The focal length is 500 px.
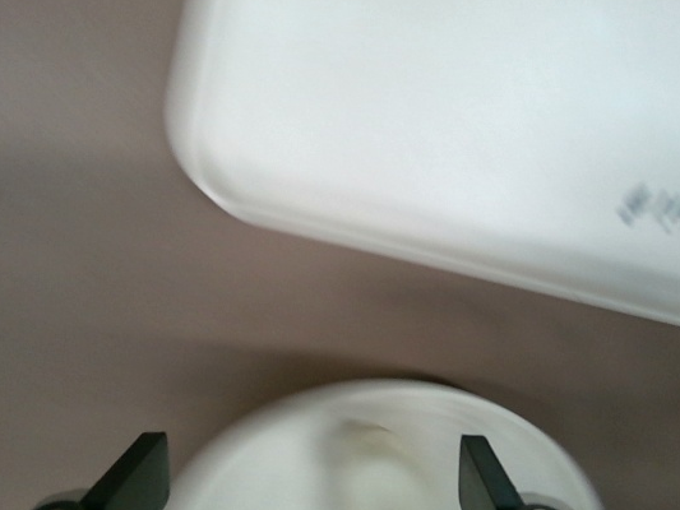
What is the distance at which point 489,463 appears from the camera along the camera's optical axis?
0.125 metres

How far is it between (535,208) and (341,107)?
0.295 feet

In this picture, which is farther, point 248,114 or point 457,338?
point 457,338

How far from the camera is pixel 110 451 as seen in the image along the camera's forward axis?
218 mm

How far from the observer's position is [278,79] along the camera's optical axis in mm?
195

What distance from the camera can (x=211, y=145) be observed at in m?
0.197

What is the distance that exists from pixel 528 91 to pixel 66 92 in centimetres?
18.5

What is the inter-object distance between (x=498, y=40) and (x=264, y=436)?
7.48 inches

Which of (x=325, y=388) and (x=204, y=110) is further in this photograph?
(x=325, y=388)

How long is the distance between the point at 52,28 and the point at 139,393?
15.3 centimetres

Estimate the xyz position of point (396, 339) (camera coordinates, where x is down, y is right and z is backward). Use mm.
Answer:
(38, 25, -218)

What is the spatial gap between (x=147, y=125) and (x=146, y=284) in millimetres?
66

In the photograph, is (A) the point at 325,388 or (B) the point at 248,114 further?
(A) the point at 325,388

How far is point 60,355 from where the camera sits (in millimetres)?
213

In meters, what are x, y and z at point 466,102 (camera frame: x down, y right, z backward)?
(-0.060, 0.050, -0.198)

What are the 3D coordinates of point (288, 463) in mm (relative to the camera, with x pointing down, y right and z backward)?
(92, -22, -214)

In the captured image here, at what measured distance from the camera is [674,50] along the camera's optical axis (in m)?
0.203

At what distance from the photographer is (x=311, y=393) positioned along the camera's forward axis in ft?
0.719

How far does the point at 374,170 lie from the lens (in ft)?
0.655

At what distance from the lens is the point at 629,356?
0.221m

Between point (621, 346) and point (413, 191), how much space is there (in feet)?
0.396
